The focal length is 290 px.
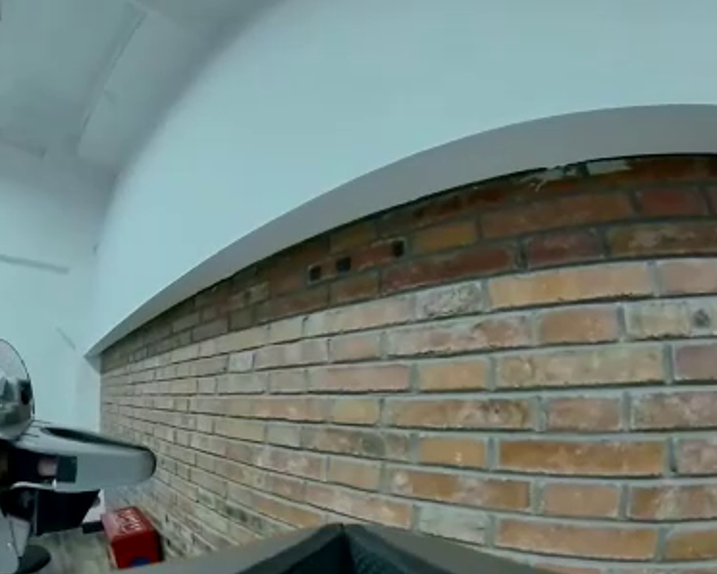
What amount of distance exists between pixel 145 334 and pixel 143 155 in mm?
1188

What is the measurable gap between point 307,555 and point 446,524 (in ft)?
1.305

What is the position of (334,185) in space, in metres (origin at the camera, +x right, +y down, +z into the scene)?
(-0.036, -0.157, 0.459)

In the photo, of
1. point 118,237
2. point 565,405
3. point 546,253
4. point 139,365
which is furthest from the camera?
point 118,237

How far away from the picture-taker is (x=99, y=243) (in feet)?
6.496

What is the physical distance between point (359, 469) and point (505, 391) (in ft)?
0.905

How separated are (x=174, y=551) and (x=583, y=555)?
1.261 m

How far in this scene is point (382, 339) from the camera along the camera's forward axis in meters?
0.490

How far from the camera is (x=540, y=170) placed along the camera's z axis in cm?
42.9

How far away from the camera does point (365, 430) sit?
450 mm

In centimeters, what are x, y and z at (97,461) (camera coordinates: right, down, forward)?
(-18.0, 10.5, 13.1)

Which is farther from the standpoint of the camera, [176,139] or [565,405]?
[176,139]

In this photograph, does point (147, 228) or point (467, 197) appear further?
point (147, 228)

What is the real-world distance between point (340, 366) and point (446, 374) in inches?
7.87

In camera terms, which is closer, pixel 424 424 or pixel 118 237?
pixel 424 424

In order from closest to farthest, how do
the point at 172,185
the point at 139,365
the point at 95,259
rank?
the point at 172,185 → the point at 139,365 → the point at 95,259

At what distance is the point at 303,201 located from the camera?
0.490 metres

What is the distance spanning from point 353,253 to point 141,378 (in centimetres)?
119.2

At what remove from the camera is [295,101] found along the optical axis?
0.610 meters

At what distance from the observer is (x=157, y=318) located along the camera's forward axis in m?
1.101

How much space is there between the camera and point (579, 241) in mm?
369

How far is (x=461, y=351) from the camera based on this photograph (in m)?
0.411

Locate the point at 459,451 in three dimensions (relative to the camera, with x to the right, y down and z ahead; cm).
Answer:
(15.0, 22.9, 35.9)
